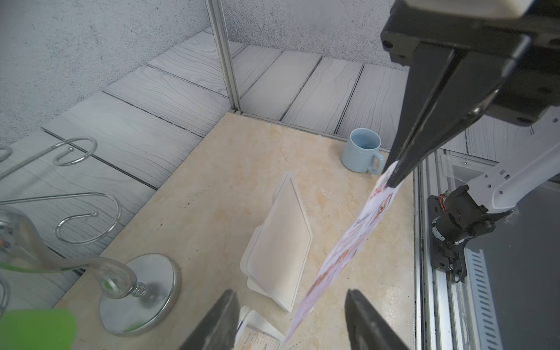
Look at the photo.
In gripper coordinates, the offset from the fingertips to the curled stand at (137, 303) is 29.2 cm to the left, 27.5 cm down and 18.0 cm forward.
